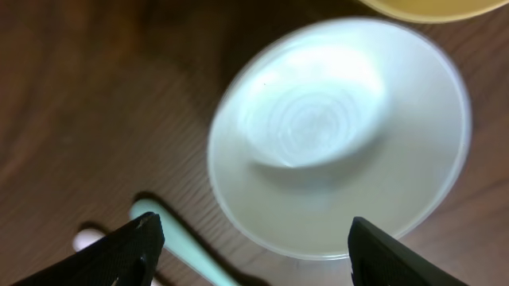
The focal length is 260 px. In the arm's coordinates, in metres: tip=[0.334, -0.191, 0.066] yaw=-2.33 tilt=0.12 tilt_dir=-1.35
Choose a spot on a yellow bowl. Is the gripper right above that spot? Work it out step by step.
Yellow bowl: at (464, 11)
Where the gripper would land: (245, 165)
Gap right in the picture ≈ 0.087 m
Gap up in the picture ≈ 0.081 m
Picture right, in the arm's axes = (cos(yaw), sin(yaw)) = (cos(-2.33), sin(-2.33)) = (-0.688, -0.725)
Picture up, in the arm's axes = (-sin(yaw), cos(yaw)) = (0.725, -0.688)
Move = gap right × picture right + gap up × picture up = 0.087 × (-0.688, -0.725) + 0.081 × (0.725, -0.688) = (-0.001, -0.119) m
Goal = tip + move = (0.334, -0.191) + (-0.001, -0.119) = (0.333, -0.310) m
Distance to move = √((-0.001)² + (-0.119)²) = 0.119 m
Lined up (within 0.02 m)? 0.119 ≥ 0.02, so no
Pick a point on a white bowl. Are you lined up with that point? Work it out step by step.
White bowl: at (339, 138)
Where the gripper would land: (245, 165)
Gap right in the picture ≈ 0.060 m
Gap up in the picture ≈ 0.013 m
Picture right, in the arm's axes = (cos(yaw), sin(yaw)) = (cos(-2.33), sin(-2.33)) = (-0.688, -0.725)
Picture up, in the arm's axes = (-sin(yaw), cos(yaw)) = (0.725, -0.688)
Move = gap right × picture right + gap up × picture up = 0.060 × (-0.688, -0.725) + 0.013 × (0.725, -0.688) = (-0.032, -0.052) m
Goal = tip + move = (0.334, -0.191) + (-0.032, -0.052) = (0.302, -0.243) m
Distance to move = √((-0.032)² + (-0.052)²) = 0.061 m
Lined up (within 0.02 m)? 0.061 ≥ 0.02, so no
